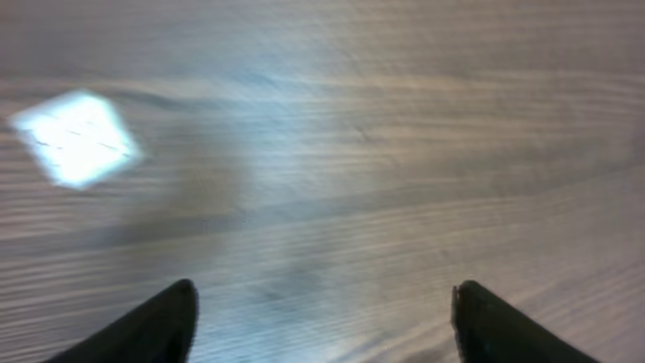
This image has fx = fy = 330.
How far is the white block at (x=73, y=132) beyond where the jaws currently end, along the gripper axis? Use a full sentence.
Only counting the approach direction, the white block at (x=73, y=132) is forward of the fingertip plane by 5.3 centimeters.
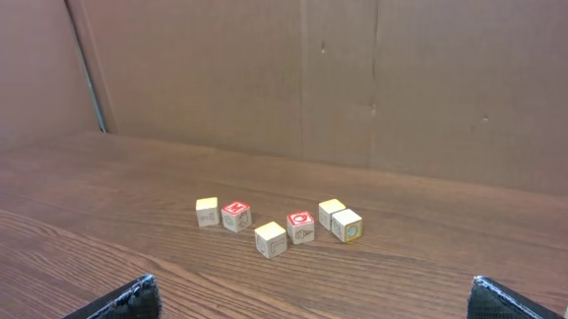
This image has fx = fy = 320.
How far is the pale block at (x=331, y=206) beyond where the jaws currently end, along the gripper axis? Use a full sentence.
Only counting the approach direction, the pale block at (x=331, y=206) is forward of the fingertip plane by 32.7 centimeters.
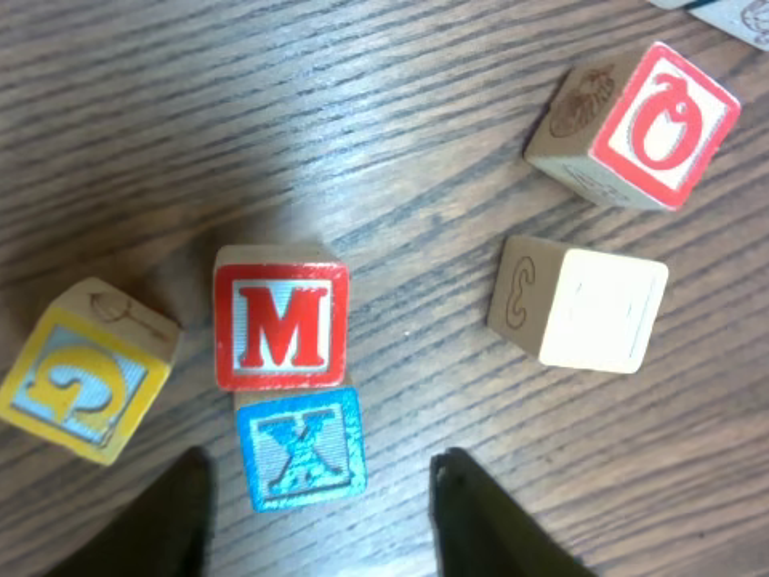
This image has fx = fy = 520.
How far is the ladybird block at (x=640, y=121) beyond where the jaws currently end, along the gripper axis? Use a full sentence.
Only counting the approach direction, the ladybird block at (x=640, y=121) is forward of the fingertip plane by 5.5 centimeters.
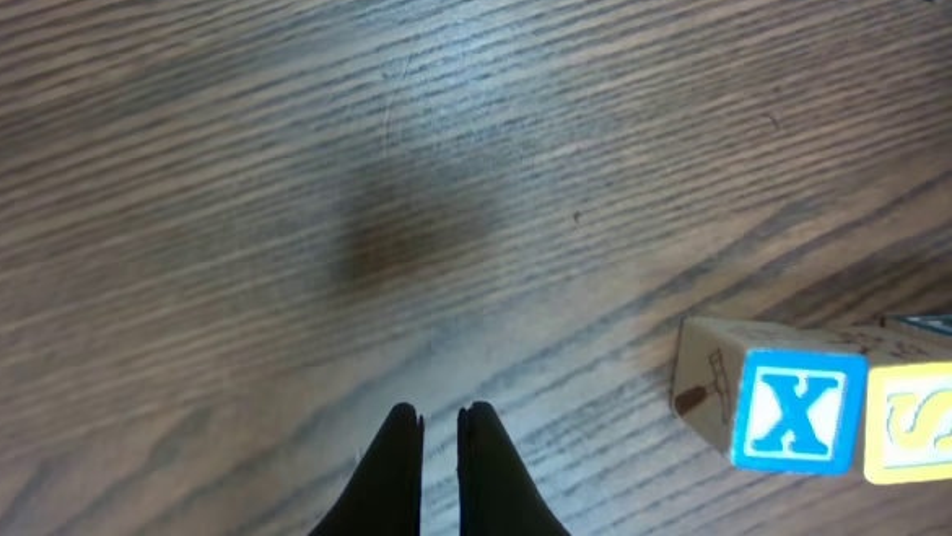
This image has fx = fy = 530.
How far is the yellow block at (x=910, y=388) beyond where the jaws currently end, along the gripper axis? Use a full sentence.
Only counting the approach direction, the yellow block at (x=910, y=388) is forward of the fingertip plane by 2.6 centimeters.
